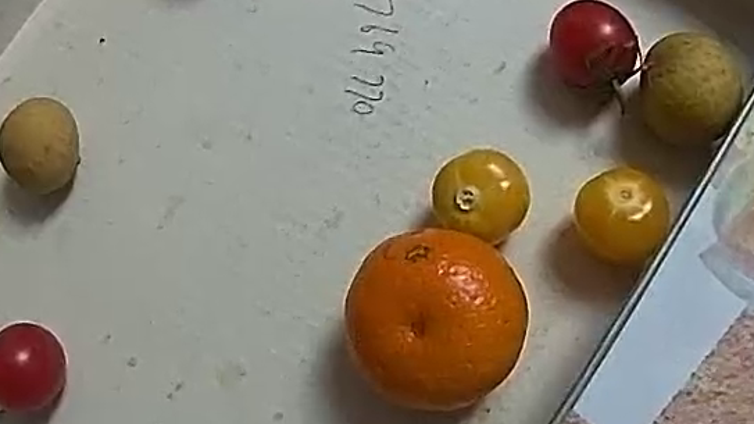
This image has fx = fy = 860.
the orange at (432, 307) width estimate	38 mm
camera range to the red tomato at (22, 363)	190 mm
